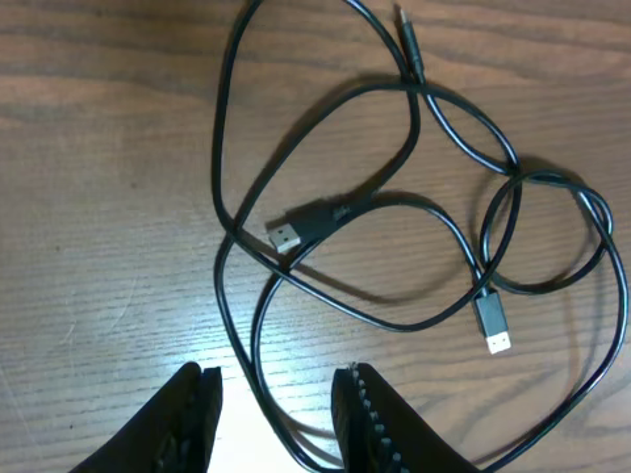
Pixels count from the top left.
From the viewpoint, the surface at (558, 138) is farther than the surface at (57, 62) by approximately 3.3 in.
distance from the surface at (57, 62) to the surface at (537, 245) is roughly 11.0 in
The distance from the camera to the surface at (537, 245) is 10.7 in.
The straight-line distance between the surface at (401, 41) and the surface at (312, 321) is 6.1 in.
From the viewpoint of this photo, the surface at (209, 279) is 8.5 in away.
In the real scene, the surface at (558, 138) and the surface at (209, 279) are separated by 8.6 in, point to point.
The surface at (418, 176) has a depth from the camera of 9.5 in.
